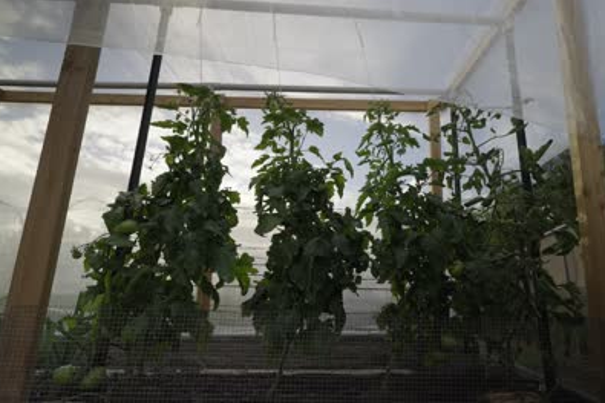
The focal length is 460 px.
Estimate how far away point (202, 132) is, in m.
2.936
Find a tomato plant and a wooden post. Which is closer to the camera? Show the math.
Tomato plant: at (300, 235), depth ≈ 273.2 cm
Wooden post: at (201, 294), depth ≈ 366.5 cm
Compare the depths: 273.2 < 366.5
Closer to the camera: tomato plant
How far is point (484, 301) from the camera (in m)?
2.670
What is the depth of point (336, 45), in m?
2.382
